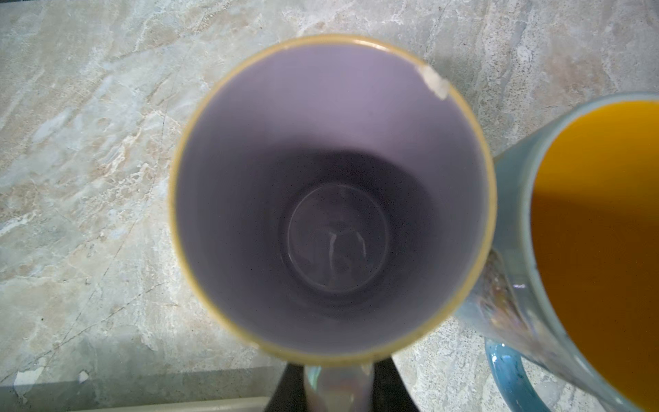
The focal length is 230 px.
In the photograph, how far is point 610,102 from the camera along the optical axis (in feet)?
0.23

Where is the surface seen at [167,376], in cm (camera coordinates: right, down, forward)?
(-11.7, 11.1, 15.8)

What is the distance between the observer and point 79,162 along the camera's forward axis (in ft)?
0.62

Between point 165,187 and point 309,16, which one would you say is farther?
point 309,16

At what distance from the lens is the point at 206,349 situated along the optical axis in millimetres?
161

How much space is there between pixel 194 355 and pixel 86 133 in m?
0.19

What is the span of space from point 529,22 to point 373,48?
0.25 m

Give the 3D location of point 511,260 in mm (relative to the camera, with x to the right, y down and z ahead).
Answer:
(48, 15, 64)

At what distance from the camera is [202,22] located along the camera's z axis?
214mm

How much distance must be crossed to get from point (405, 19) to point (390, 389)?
0.26 meters

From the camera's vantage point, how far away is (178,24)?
21.4 cm

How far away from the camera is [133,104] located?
19.9 centimetres

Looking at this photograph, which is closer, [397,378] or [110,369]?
[397,378]

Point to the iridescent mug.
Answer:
[331, 199]

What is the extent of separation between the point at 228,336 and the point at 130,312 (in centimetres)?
7.4

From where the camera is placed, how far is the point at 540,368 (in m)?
0.16

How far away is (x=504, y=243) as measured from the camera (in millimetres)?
66

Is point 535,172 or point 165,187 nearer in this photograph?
point 535,172
